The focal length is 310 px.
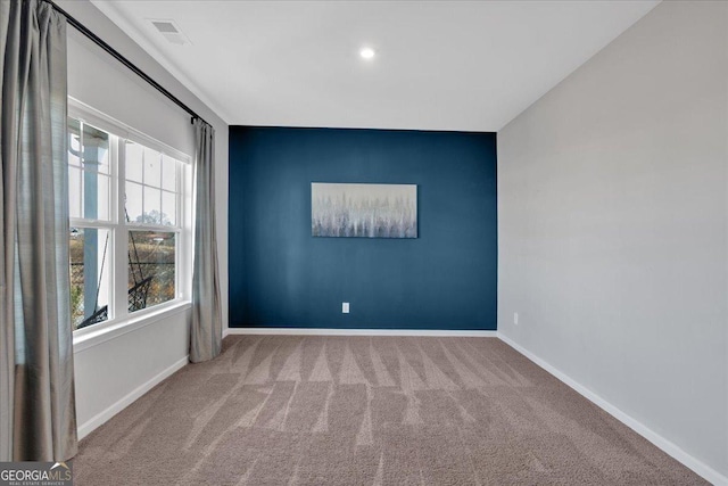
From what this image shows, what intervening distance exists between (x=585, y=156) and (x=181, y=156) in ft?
11.9

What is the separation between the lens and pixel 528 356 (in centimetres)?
339

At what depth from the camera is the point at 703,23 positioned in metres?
1.69

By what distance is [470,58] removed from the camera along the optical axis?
97.5 inches

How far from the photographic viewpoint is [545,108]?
3104mm

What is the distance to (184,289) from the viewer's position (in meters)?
3.20

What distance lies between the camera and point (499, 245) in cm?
418

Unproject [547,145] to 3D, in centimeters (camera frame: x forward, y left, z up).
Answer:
(309, -182, 97)

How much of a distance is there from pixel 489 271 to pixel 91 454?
13.7 ft

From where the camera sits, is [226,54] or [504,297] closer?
[226,54]

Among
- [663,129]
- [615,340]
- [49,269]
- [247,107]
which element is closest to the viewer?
[49,269]

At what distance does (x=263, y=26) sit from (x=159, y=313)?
7.91 feet

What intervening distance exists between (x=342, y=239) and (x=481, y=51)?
8.43ft

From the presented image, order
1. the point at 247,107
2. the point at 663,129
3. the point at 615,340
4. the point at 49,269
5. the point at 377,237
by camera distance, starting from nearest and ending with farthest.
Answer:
the point at 49,269 → the point at 663,129 → the point at 615,340 → the point at 247,107 → the point at 377,237

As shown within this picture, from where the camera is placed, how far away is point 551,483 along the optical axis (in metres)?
1.64

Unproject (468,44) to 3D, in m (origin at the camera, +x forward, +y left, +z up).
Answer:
(2.30, -0.77, 1.46)

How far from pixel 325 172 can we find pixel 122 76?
2283 millimetres

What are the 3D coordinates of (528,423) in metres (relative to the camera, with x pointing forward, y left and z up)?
(2.15, -1.13, -1.24)

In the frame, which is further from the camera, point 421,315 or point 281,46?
point 421,315

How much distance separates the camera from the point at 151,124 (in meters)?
2.60

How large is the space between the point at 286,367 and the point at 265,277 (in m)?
1.42

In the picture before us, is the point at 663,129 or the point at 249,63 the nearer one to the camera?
the point at 663,129

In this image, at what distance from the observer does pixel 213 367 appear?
3.06 meters
